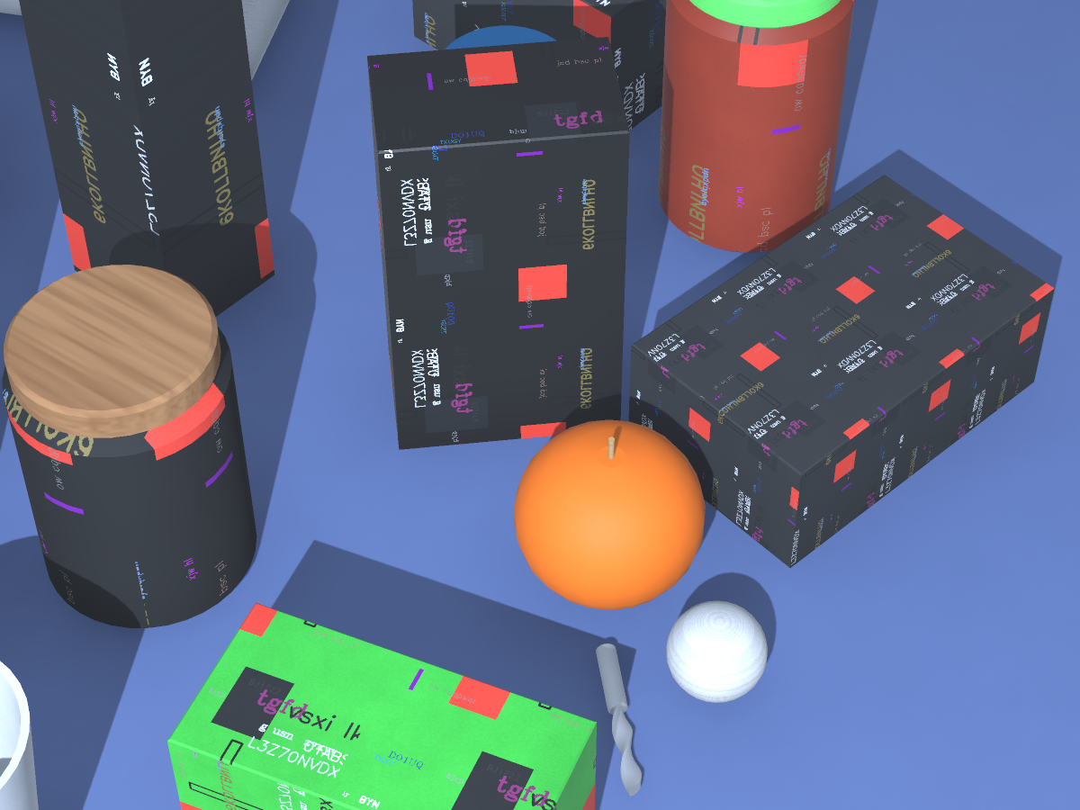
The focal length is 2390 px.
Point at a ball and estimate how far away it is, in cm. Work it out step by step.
Location: (716, 652)
Edge pixels: (685, 612), (748, 690)
Apparent size = √((748 - 685)² + (690 - 612)²) = 100 px
True size ≈ 3.9 cm
Depth = focal length × true size / apparent size = 2390 × 3.9 / 100 = 93.2 cm
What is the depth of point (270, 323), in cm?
109.0
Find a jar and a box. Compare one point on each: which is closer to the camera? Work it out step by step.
Jar: at (130, 445), depth ≈ 88.9 cm
Box: at (840, 364), depth ≈ 98.8 cm
Depths: 88.9 < 98.8
Closer: jar
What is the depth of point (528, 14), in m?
1.151
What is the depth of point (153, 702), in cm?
94.8
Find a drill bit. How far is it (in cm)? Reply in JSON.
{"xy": [618, 717], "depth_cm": 93.5}
